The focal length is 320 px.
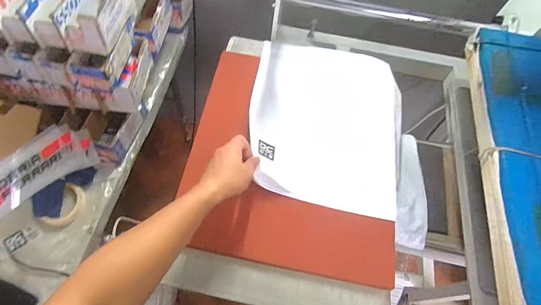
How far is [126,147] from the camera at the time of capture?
754 millimetres

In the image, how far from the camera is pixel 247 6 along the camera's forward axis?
102.5 centimetres

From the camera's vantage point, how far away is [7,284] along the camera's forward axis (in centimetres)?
62.4

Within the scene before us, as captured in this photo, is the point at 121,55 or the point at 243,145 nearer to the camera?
the point at 243,145

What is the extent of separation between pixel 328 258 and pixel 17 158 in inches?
27.22

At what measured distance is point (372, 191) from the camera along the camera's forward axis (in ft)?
2.121

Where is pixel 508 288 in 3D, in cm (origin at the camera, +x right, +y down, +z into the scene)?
(34.1, 19.6, 47.8)

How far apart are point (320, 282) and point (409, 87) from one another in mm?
993

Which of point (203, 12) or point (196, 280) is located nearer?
point (196, 280)

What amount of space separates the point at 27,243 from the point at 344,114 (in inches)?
30.01

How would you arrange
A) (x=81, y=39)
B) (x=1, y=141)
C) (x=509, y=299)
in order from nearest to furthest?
(x=509, y=299)
(x=81, y=39)
(x=1, y=141)

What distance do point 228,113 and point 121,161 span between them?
12.24 inches

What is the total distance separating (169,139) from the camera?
1.765m

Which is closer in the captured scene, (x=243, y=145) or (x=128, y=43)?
(x=243, y=145)

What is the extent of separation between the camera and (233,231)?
57.5 cm

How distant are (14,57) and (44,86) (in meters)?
0.083

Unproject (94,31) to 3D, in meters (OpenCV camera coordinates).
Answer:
(-0.304, -0.208, 0.534)

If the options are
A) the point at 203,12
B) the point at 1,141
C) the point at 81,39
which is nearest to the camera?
the point at 81,39

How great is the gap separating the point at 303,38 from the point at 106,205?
30.19 inches

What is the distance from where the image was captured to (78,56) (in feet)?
1.939

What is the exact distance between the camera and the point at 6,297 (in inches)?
24.37

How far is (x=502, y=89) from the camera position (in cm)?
64.8

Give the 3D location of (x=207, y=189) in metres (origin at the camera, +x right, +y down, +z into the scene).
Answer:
(-0.093, 0.055, 0.460)
